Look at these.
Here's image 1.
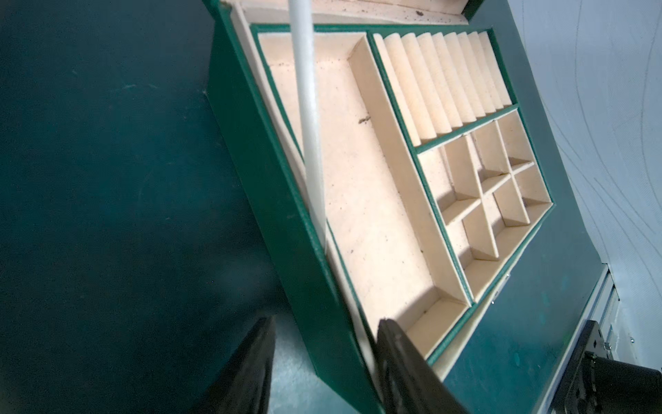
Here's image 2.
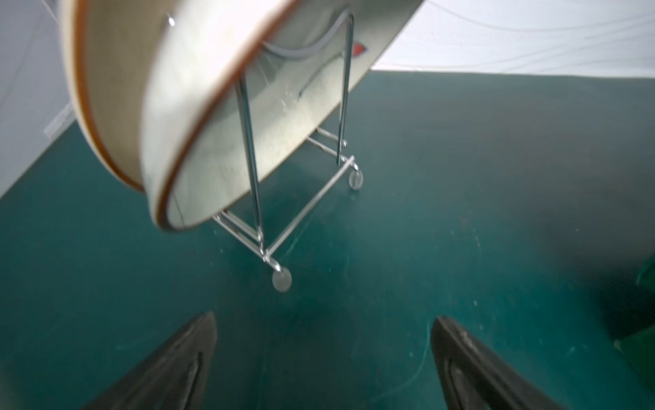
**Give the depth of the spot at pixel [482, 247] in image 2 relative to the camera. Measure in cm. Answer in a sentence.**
Along the camera's viewing axis, the spot at pixel [482, 247] in image 2 is 19.0cm out.

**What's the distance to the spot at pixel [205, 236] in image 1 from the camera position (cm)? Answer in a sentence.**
Relative to the camera, the spot at pixel [205, 236] in image 1 sits at a depth of 11.8cm.

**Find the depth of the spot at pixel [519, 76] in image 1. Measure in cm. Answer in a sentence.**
The estimated depth of the spot at pixel [519, 76] in image 1 from the camera is 44.0cm.

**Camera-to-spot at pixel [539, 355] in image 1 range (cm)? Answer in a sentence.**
Relative to the camera, the spot at pixel [539, 355] in image 1 sits at a depth of 26.7cm.

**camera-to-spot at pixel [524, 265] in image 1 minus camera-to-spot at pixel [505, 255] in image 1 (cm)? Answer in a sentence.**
The difference in camera distance, the spot at pixel [524, 265] in image 1 minus the spot at pixel [505, 255] in image 1, is 13.3cm.

